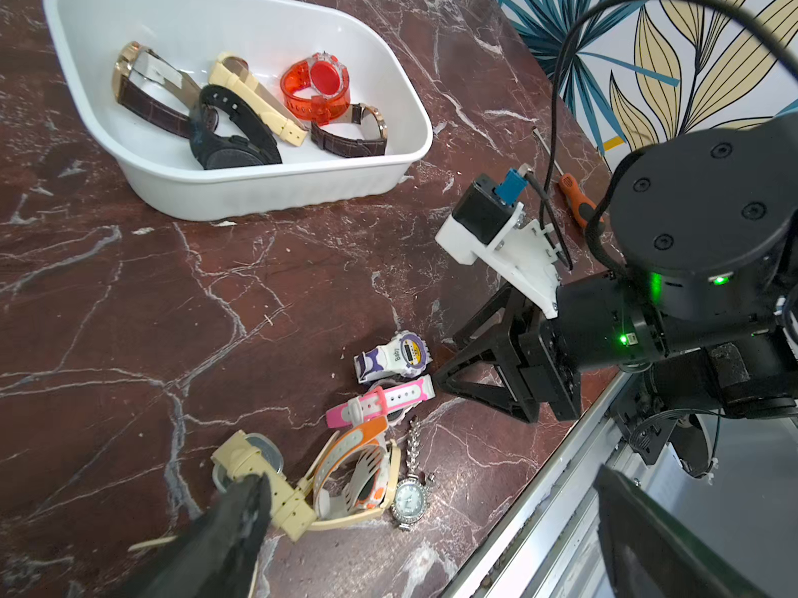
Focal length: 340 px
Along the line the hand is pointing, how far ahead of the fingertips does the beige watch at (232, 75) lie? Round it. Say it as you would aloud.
twenty-five centimetres
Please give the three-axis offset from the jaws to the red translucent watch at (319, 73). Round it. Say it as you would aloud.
left eleven centimetres, up twelve centimetres, forward thirty-three centimetres
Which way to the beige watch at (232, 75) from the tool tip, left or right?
left
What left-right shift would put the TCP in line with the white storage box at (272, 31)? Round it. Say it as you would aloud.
left fourteen centimetres
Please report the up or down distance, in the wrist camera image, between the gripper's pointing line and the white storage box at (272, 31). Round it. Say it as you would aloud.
up fifteen centimetres
